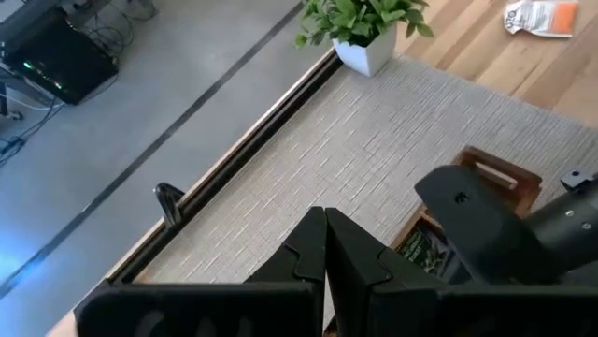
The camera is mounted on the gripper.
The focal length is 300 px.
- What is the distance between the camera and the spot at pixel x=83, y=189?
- 1.92 m
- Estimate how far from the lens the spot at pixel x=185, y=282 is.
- 0.42 m
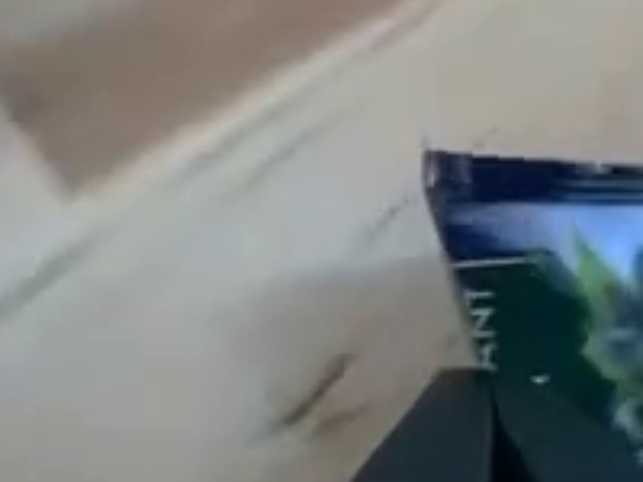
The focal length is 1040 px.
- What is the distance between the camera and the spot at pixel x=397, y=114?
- 0.15 m
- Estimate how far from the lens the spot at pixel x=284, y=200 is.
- 0.14 m
